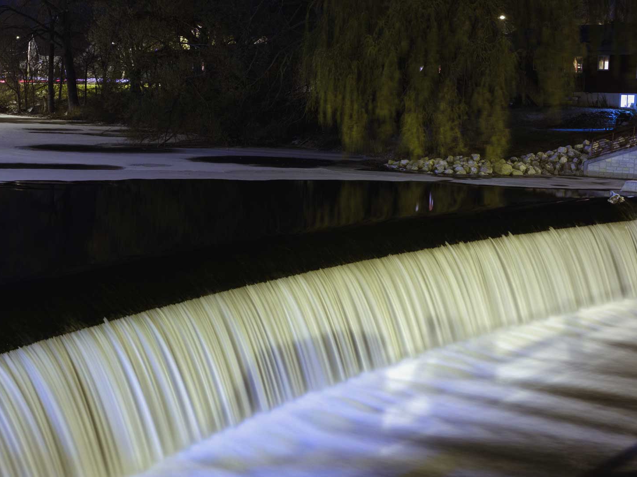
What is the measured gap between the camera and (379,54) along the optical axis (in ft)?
80.8

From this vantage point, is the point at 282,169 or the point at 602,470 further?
the point at 282,169

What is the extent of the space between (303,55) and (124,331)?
19.1 meters

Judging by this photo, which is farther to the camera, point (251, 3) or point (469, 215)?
point (251, 3)

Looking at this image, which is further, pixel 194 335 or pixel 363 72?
pixel 363 72

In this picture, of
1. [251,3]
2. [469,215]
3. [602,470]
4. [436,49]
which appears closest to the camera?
[602,470]

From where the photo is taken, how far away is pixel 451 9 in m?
24.7

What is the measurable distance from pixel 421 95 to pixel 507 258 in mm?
12449

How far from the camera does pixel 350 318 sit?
1046 cm

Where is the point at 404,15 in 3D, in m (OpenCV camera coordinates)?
(2.19, -5.67, 24.47)

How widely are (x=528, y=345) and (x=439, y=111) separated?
13886 millimetres

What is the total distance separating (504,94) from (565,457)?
17.6 meters

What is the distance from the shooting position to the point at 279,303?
978 cm

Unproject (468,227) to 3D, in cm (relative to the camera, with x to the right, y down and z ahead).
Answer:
(204, -15, 1306)

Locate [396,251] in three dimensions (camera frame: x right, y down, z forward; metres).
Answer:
(0.94, 0.16, 11.62)

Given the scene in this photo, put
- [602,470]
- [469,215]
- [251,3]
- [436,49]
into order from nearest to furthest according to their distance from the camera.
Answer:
[602,470], [469,215], [436,49], [251,3]

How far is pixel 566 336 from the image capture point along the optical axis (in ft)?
40.7

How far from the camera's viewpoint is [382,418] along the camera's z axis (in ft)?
30.3

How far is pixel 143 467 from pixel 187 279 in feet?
6.55

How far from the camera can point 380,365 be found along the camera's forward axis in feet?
34.8

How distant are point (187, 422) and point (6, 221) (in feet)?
22.2

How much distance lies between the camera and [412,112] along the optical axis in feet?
82.7

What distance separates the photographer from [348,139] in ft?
84.8
